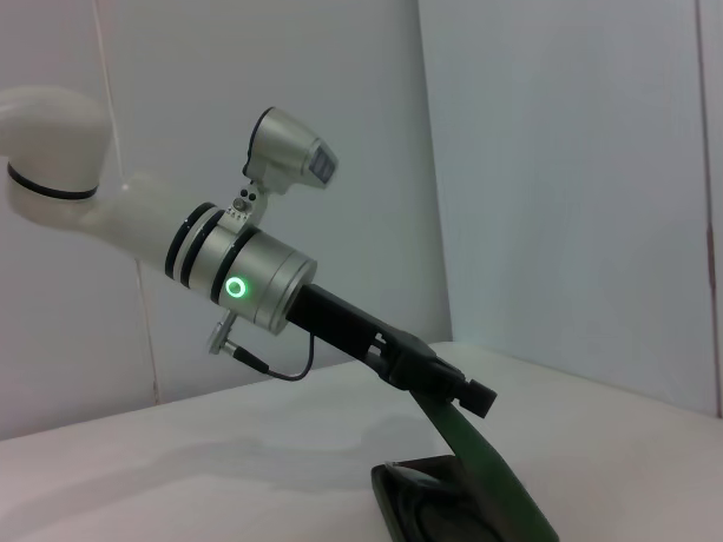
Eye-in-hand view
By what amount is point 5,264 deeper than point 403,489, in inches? ~9.5 inches.
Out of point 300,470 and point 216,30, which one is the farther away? Point 216,30.
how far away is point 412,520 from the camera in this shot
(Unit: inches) ~17.8 inches.
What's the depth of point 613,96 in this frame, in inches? ~25.1 inches.
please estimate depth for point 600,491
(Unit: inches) ~19.8 inches.
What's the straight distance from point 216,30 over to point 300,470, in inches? ~19.2 inches.
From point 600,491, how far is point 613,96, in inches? ~13.5 inches.
